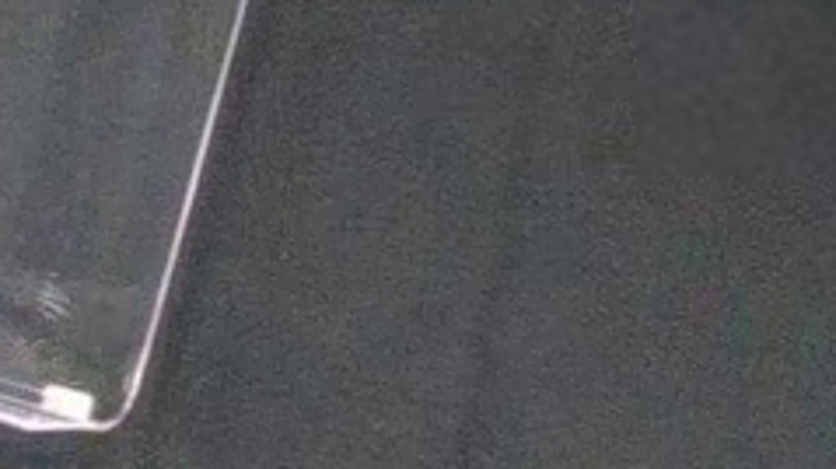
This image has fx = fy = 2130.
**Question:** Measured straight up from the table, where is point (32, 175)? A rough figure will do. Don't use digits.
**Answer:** zero centimetres

